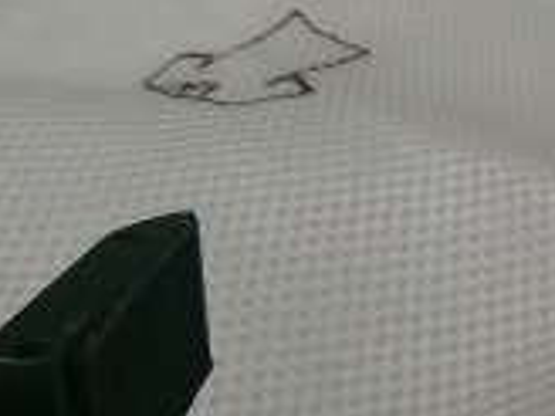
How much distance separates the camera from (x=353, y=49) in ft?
0.780

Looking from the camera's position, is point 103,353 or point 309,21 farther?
point 309,21

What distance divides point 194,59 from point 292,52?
3.1 centimetres

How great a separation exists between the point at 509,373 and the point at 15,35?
0.668 ft

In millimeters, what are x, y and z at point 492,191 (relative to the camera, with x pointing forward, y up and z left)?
(178, 4, -54)

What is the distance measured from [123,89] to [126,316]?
16.6 centimetres

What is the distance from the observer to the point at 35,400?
66mm

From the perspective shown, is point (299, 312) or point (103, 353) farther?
point (299, 312)

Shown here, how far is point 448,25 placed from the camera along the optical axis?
0.790 ft

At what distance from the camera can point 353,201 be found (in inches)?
7.13

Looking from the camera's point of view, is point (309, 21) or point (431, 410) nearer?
point (431, 410)

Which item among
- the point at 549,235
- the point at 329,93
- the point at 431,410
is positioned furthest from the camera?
the point at 329,93

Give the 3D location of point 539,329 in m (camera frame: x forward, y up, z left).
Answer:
(0.158, -0.028, -0.059)

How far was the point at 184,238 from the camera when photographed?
9.4cm

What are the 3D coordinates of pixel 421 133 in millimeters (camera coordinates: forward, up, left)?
(194, 20, -39)

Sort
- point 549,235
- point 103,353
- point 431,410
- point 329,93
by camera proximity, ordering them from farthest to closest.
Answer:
point 329,93, point 549,235, point 431,410, point 103,353

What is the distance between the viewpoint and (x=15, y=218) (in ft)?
0.628

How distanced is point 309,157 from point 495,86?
0.221 ft

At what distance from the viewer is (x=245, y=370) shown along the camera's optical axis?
0.155 m

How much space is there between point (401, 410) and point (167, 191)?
8.2 centimetres

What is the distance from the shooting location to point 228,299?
6.60 inches

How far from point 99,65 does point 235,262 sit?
4.25 inches

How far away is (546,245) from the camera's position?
6.65 inches
